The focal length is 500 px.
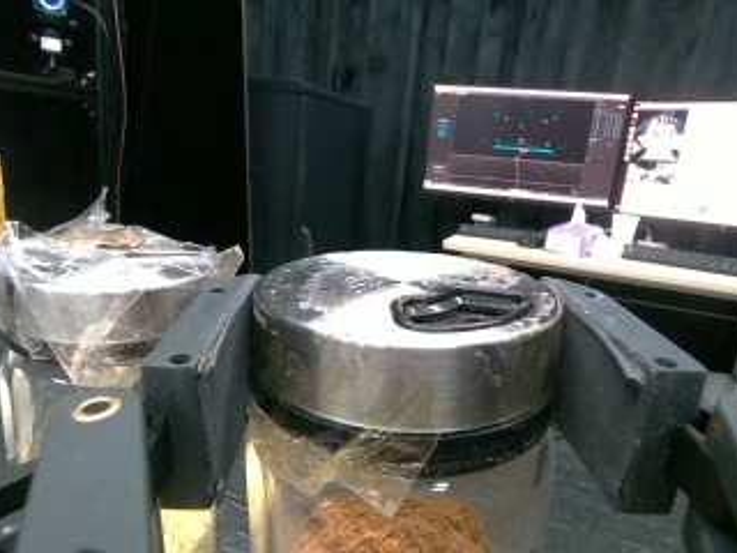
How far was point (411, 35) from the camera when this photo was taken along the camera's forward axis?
1.944 m

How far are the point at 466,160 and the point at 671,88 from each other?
2.305 ft

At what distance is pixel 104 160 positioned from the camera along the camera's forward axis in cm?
135.7

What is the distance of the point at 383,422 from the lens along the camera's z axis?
0.212ft

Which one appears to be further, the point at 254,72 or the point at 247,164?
the point at 254,72

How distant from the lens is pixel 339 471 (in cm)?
6.7

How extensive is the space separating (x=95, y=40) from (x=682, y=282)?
62.92 inches

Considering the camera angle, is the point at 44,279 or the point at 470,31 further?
the point at 470,31

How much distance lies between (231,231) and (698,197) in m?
1.351

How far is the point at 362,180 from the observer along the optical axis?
2036 millimetres

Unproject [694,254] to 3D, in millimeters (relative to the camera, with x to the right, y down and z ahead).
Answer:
(919, -62, 1431)

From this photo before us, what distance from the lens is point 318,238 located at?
1.701m

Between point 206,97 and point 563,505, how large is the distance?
1.380 meters

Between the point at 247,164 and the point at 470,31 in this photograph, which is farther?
the point at 470,31

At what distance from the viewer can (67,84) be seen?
123.5 centimetres

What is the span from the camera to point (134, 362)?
0.118 metres

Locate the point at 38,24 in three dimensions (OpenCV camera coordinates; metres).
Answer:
(-0.787, -0.601, 1.156)

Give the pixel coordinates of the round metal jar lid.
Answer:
(408,330)
